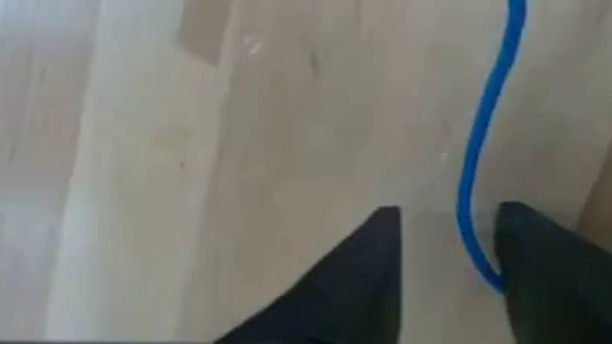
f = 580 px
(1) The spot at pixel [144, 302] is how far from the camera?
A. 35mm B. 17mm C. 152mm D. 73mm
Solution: C
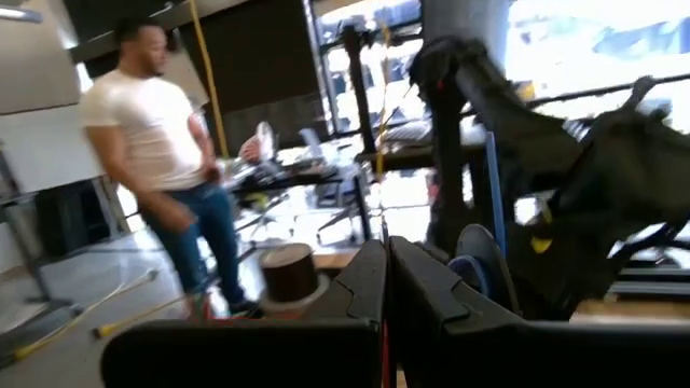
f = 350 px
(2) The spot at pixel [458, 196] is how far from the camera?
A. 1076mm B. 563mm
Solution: B
